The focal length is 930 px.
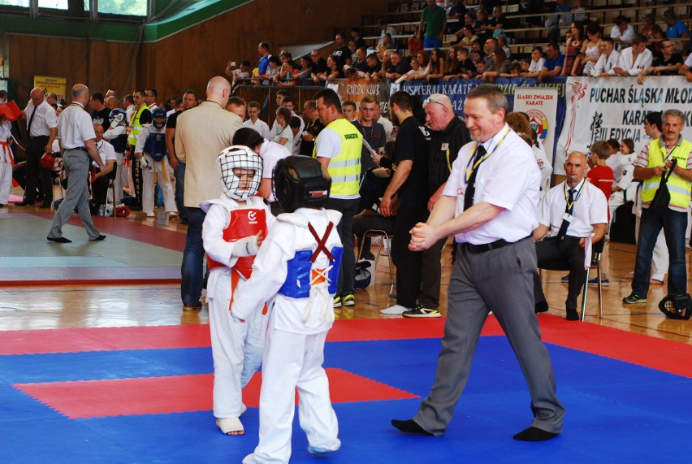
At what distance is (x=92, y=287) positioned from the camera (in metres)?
8.44

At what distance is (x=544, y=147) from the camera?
14.1m

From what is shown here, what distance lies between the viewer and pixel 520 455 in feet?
13.8

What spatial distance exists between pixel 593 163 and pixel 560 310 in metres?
2.15

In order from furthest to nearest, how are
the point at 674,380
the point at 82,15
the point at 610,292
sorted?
the point at 82,15 > the point at 610,292 > the point at 674,380

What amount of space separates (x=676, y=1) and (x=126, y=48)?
544 inches

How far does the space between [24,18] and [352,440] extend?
69.6 feet

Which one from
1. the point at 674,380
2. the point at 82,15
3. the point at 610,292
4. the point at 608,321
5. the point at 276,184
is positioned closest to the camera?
the point at 276,184

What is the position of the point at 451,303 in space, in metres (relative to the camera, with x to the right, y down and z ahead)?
(0.52, 0.35, 4.51)

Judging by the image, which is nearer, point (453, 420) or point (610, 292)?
point (453, 420)

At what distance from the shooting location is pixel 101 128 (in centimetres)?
1361

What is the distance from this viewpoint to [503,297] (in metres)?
4.36

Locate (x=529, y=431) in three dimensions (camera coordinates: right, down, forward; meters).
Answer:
(0.88, 0.95, 4.42)

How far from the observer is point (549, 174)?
10.1m

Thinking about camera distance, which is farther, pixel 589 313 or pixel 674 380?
pixel 589 313

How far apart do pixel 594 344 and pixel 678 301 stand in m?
1.62

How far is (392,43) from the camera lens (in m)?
20.5

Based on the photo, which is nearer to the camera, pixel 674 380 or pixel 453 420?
pixel 453 420

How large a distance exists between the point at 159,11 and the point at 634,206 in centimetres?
1639

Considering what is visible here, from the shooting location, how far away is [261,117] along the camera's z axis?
2091 cm

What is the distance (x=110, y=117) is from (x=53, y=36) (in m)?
9.89

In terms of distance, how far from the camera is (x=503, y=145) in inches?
174

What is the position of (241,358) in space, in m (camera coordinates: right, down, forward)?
(-0.49, 0.59, 4.34)
